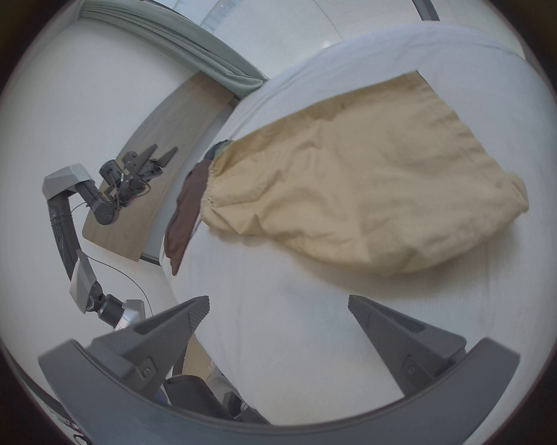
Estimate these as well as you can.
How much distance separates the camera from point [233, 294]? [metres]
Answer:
0.207 metres, roughly.
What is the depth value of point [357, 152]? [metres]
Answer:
About 0.160 metres from the camera.
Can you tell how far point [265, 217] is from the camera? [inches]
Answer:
7.5 inches or so.
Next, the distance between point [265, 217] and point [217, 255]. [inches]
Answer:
Approximately 6.1 inches.
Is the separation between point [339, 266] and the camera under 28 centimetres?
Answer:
Yes.
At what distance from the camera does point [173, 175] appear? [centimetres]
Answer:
I'd say 81.2 centimetres.
